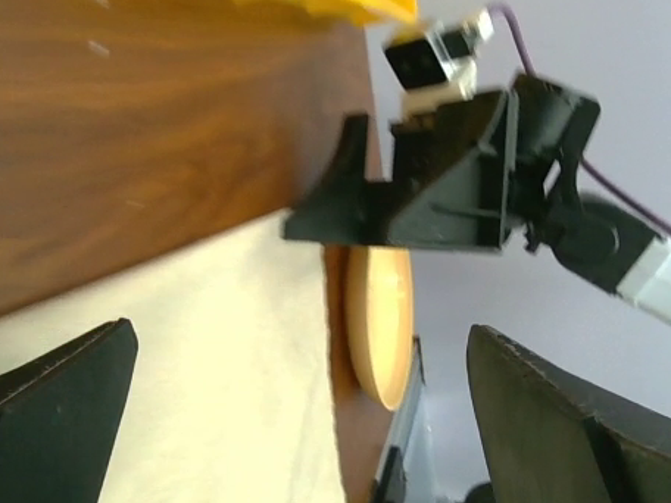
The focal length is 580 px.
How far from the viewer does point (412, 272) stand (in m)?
0.762

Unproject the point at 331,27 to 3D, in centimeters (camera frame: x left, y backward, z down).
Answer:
(0.3, -50.5, -19.9)

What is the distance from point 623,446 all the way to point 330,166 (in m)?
0.344

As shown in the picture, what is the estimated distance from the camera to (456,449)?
2.814 feet

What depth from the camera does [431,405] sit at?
0.841m

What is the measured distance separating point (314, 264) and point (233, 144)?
133 millimetres

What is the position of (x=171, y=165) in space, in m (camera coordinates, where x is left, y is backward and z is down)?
(0.075, -0.260, -0.039)

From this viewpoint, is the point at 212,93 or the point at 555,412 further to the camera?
the point at 212,93

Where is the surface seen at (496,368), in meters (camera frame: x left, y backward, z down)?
(-0.035, -0.123, 0.025)

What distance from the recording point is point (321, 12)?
1.450 ft

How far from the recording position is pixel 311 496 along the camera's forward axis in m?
0.399

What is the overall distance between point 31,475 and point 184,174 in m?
0.189

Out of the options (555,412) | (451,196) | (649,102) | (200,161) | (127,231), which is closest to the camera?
(555,412)

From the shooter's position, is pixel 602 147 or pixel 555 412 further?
pixel 602 147

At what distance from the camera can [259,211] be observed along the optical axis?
347 mm

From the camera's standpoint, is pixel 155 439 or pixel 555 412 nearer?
pixel 555 412

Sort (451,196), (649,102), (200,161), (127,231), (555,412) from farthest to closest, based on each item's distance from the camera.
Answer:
1. (649,102)
2. (451,196)
3. (200,161)
4. (127,231)
5. (555,412)

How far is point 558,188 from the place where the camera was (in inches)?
16.62

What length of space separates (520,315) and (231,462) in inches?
21.20

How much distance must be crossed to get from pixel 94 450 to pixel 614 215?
0.392 metres

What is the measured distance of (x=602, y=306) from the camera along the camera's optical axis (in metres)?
0.712

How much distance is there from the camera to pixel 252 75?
343 mm

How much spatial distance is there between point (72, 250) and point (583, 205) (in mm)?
352
